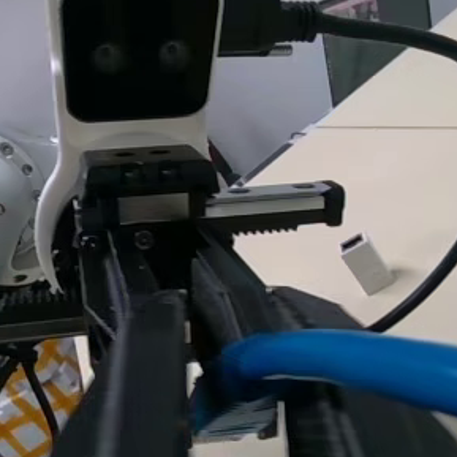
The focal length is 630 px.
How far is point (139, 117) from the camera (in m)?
0.160
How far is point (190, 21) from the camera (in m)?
0.145
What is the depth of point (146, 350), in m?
0.072
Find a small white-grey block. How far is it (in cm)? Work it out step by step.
Position in the image: (366, 266)
Endpoints: (349, 238), (382, 288)
Apparent size = √((382 − 349)² + (288 − 238)²) = 60 px
Actual size ≈ 3.9 cm
Distance from the camera = focal length × actual size ÷ apparent size = 630 × 3.9 ÷ 60 = 41.0 cm
